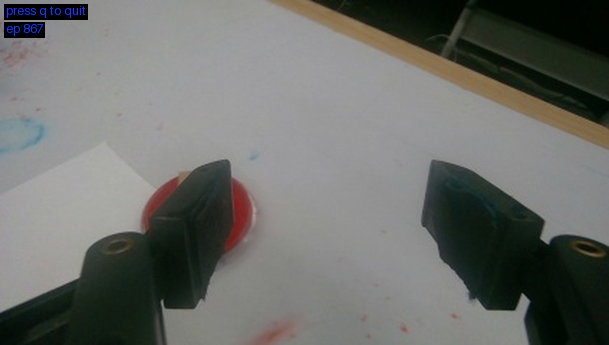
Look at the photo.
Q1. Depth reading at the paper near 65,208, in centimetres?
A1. 23.0 cm

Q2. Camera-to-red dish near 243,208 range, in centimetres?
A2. 23.1 cm

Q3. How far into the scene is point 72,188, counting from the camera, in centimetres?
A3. 24.1 cm

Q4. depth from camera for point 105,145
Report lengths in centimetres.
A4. 27.2 cm

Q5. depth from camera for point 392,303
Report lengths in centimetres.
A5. 21.5 cm

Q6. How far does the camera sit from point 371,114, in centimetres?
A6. 34.3 cm

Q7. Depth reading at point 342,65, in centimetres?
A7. 40.0 cm

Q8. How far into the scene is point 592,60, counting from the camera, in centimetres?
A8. 125.1 cm

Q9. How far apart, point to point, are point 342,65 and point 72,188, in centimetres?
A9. 31.8 cm

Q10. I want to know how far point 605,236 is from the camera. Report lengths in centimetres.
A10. 27.7 cm

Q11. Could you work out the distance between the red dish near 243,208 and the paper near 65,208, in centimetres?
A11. 13.3 cm

